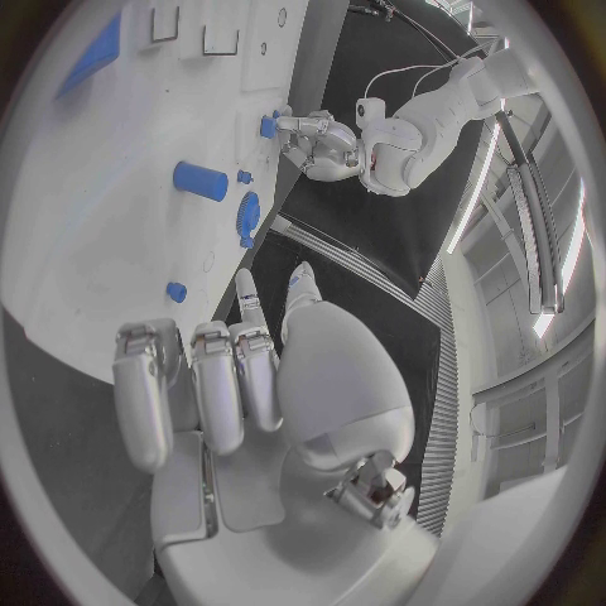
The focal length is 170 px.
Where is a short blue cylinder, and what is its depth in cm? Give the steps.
Pixel: (190, 177)
Edges: (196, 193), (204, 168)
Apparent span = √((204 - 196)² + (193 - 168)²) = 26 px
Actual span ≈ 1.5 cm
Depth = focal length · actual span / apparent span = 170 · 1.5 / 26 = 9.8 cm
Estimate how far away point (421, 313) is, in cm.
115.9
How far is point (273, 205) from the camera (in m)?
0.418
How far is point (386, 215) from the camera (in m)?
0.909
